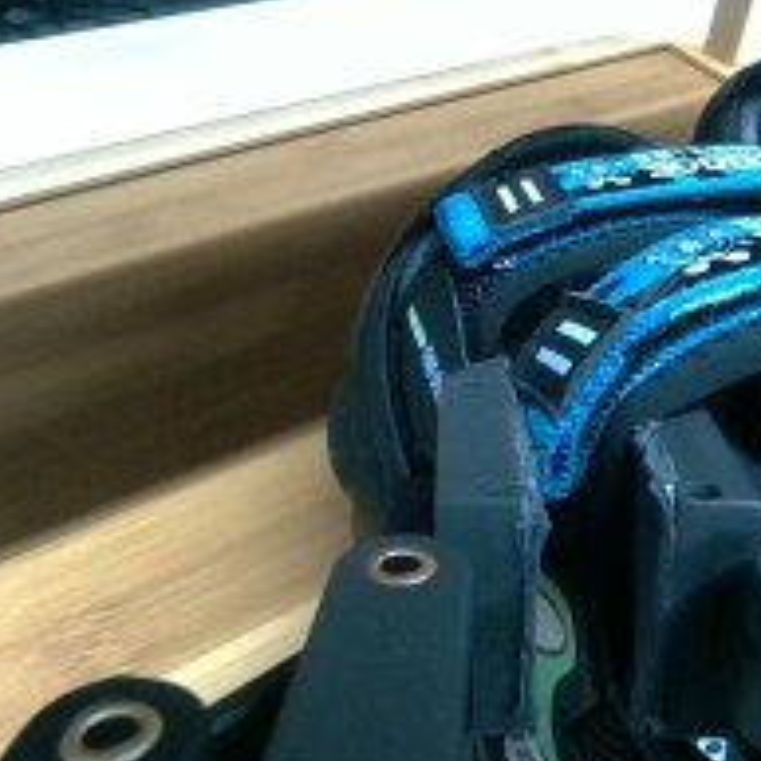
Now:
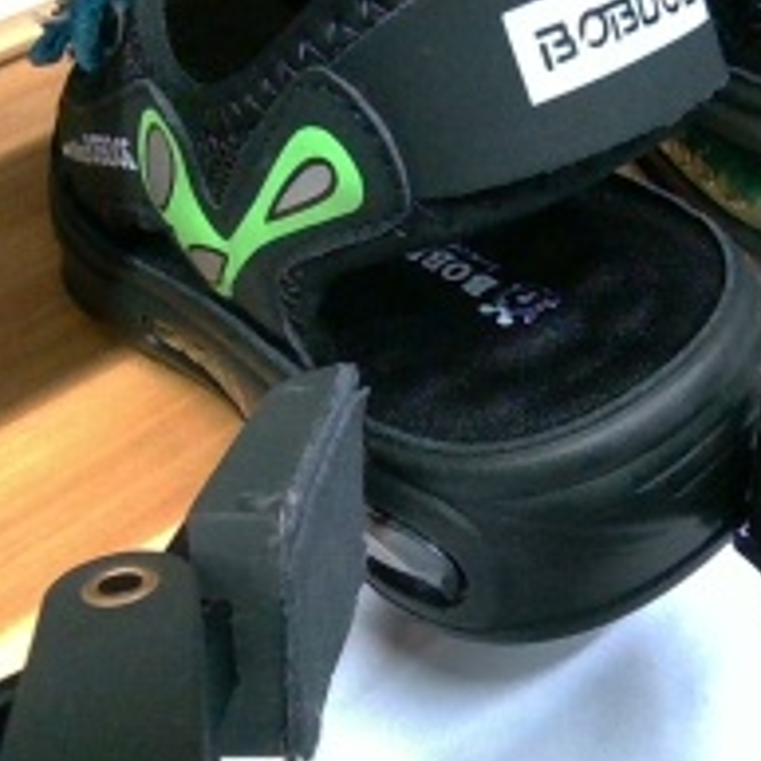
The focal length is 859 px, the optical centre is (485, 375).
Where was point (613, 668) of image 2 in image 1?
hidden
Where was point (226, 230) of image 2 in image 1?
moved
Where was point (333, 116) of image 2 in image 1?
moved
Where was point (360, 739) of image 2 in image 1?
out of view
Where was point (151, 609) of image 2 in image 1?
on the gripper
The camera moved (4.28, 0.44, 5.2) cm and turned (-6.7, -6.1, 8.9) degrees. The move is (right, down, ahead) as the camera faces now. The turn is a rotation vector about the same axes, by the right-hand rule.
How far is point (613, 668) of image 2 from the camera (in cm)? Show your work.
Match in image 1: hidden, so can't triangulate
Depth ≈ 13.4 cm
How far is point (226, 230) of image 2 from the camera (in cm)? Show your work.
Match in image 1: it moved, so can't triangulate
Depth ≈ 12.2 cm
